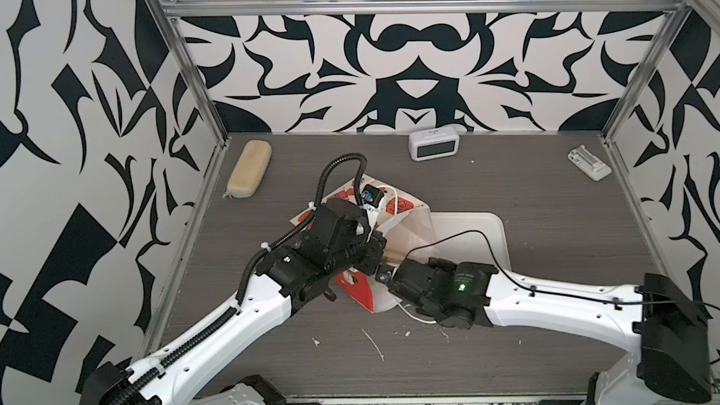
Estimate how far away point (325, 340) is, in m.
0.854
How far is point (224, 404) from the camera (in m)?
0.571
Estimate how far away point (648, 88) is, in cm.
110.6
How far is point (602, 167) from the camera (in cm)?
113.6
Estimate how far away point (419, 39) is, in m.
1.043
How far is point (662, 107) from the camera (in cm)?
104.0
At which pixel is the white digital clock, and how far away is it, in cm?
(430, 144), 113.0 cm
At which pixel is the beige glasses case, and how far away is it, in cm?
(247, 172), 110.3 cm
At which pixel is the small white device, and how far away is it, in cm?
(583, 158), 116.2 cm
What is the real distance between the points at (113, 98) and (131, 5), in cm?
22.4
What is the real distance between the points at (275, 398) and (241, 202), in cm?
54.9
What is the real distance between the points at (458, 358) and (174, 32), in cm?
98.9
